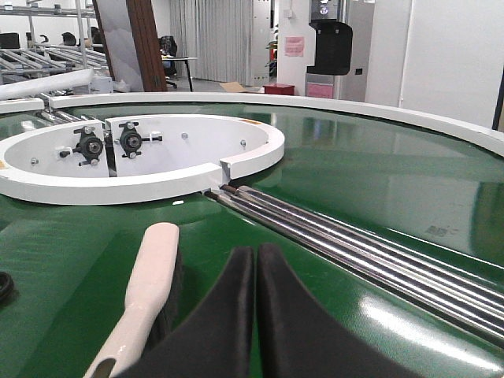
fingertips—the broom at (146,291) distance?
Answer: roughly 9.0 in
